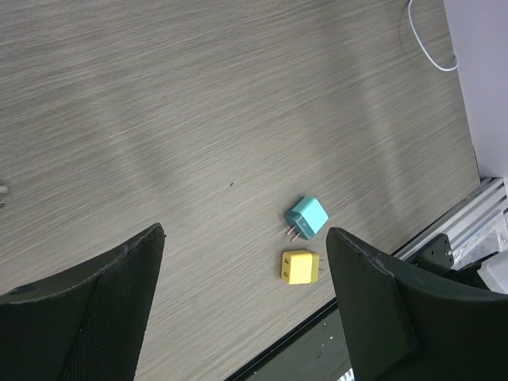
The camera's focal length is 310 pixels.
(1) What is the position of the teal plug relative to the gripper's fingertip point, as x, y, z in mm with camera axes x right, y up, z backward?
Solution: (72, -15, -258)
